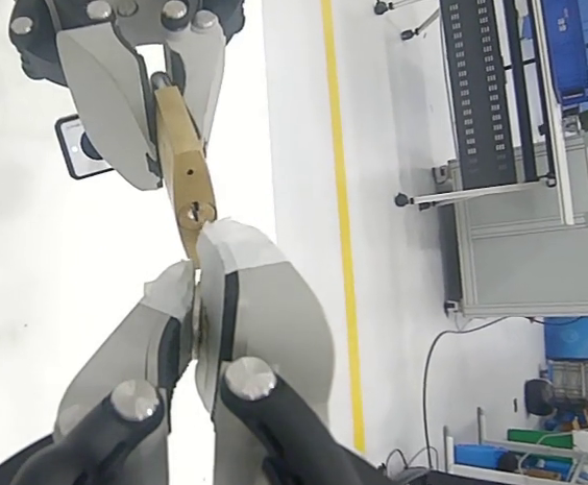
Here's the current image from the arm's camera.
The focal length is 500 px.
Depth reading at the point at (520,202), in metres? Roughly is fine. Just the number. 3.2
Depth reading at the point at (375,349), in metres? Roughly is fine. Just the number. 2.6
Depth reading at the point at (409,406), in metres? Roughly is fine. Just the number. 2.8
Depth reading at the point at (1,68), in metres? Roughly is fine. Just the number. 0.4
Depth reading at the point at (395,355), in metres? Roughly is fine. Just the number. 2.8
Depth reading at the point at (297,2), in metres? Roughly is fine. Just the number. 2.4
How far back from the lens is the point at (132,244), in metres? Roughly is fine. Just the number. 0.4
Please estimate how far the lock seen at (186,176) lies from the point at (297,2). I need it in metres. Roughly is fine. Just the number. 2.5
